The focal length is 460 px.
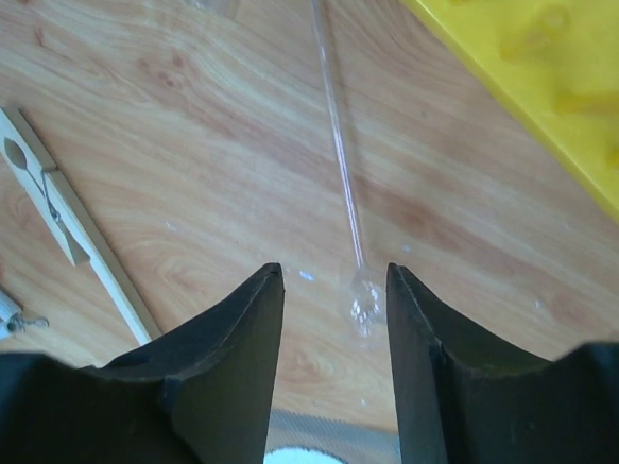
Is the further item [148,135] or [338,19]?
[148,135]

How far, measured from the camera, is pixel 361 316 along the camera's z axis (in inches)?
9.43

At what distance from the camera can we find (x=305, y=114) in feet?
0.716

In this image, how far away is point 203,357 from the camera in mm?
77

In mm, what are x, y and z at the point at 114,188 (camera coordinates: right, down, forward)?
(-106, -24, 253)

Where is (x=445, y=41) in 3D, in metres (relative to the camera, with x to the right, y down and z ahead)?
(0.058, -0.081, 0.189)

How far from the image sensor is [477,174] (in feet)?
0.679

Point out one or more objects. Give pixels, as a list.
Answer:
- thin glass tube [339,150]

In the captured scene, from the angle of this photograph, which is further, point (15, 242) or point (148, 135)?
point (15, 242)

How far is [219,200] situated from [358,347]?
108mm

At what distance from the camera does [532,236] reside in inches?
8.19

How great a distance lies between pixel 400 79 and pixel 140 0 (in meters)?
0.132

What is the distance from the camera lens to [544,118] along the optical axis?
0.181 metres

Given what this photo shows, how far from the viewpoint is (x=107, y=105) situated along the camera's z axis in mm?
241

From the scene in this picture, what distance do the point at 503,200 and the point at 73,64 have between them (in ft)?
0.744

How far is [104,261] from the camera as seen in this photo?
0.838 ft

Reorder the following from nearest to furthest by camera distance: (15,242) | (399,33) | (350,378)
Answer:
(399,33)
(350,378)
(15,242)

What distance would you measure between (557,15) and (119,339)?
280 millimetres
